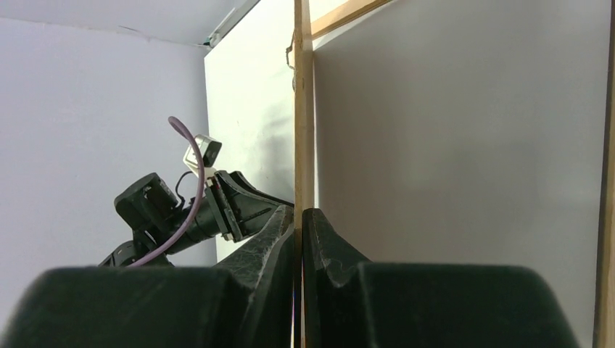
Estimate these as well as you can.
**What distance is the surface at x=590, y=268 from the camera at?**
It's 7.5 in away.

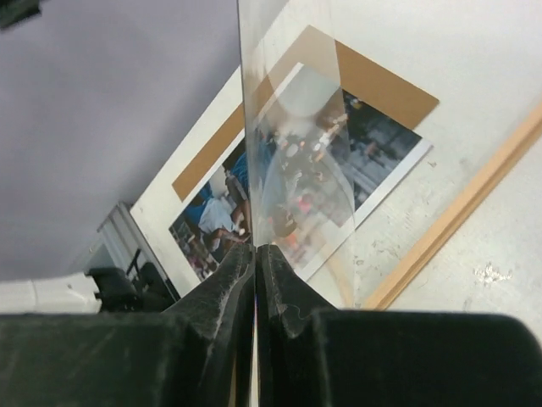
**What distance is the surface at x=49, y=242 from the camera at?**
It's 30.5 in away.

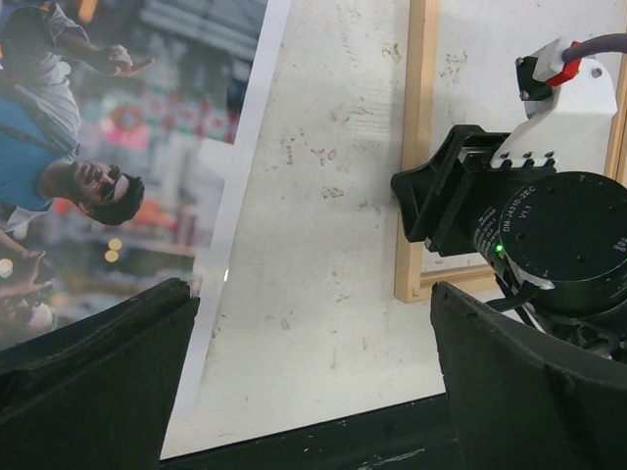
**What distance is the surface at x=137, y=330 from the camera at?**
It's 4.2 in away.

